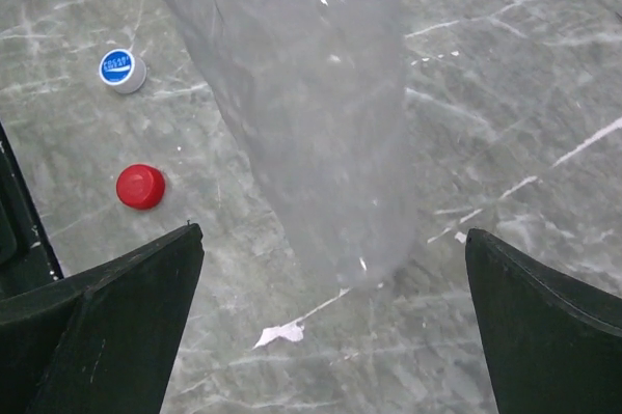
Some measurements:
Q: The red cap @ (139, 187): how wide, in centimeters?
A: 3.4 centimetres
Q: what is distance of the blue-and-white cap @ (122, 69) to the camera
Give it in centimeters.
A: 33.1 centimetres
